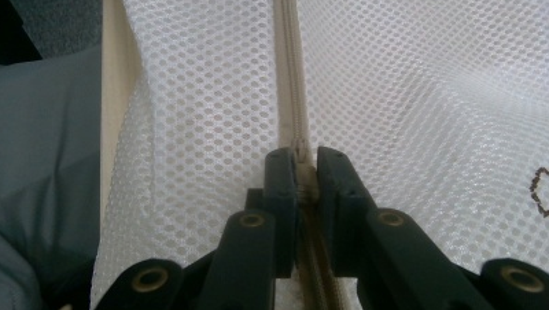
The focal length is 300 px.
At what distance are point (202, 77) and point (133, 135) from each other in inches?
1.21

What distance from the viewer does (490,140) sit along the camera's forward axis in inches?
5.11

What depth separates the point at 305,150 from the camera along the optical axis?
4.33 inches

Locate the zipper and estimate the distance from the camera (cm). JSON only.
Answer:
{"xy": [293, 70], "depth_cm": 12.6}

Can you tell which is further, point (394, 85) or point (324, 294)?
point (394, 85)

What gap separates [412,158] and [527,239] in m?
0.048

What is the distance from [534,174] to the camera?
0.118 metres

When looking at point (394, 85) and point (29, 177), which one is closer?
point (394, 85)

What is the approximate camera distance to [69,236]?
20.8 centimetres

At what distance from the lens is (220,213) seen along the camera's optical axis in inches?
3.74

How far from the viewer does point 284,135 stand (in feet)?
0.366

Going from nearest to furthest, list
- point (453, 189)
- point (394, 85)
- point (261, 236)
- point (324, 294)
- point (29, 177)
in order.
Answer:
point (261, 236) < point (324, 294) < point (453, 189) < point (394, 85) < point (29, 177)

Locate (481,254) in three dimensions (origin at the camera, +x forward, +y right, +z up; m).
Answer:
(0.089, 0.063, -0.030)

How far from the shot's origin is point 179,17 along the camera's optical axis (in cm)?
10.7

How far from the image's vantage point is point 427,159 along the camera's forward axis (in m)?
0.136

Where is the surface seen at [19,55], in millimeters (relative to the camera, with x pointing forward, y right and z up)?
(314, -269, 105)

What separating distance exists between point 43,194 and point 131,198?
0.470 feet

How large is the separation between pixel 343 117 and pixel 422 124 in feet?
0.132
